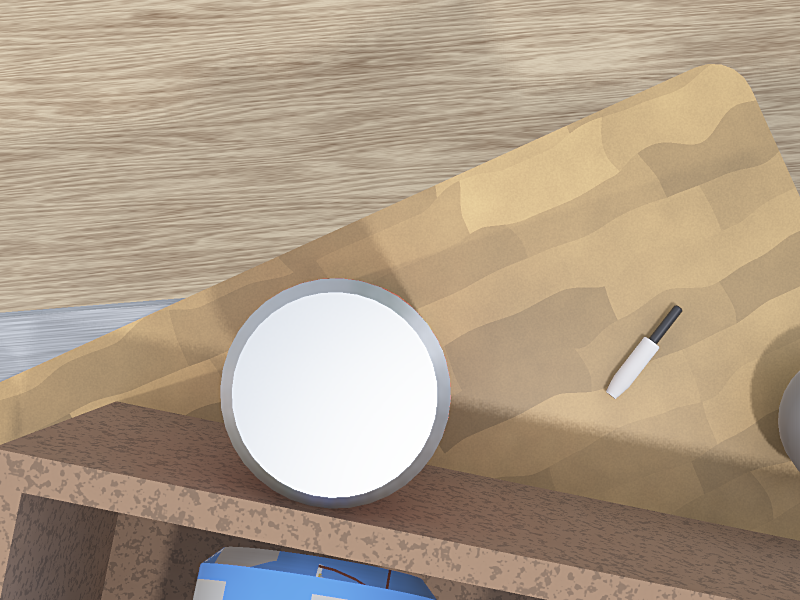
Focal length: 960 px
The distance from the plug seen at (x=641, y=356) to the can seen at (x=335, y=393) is 16.2 centimeters.
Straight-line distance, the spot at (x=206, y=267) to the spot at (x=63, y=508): 76.7 centimeters.
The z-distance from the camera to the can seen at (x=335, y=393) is 27.2 centimeters.
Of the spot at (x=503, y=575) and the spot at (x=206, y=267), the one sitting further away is the spot at (x=206, y=267).
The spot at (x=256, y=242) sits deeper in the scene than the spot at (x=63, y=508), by 75.2 centimeters.
